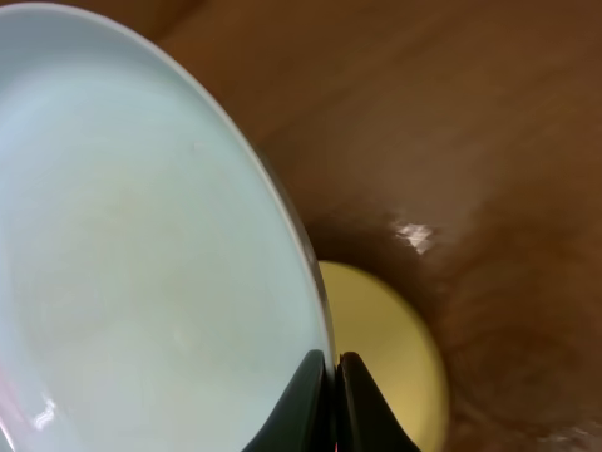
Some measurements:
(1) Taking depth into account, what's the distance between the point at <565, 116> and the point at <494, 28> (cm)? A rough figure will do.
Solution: 9 cm.
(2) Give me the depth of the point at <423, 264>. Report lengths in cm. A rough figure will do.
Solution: 32 cm.
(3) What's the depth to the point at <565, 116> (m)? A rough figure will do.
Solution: 0.29 m.
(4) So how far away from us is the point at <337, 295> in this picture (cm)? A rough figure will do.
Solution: 33 cm.
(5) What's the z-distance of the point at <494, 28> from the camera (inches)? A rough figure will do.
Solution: 12 in.
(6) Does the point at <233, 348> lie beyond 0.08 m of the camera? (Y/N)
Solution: Y.
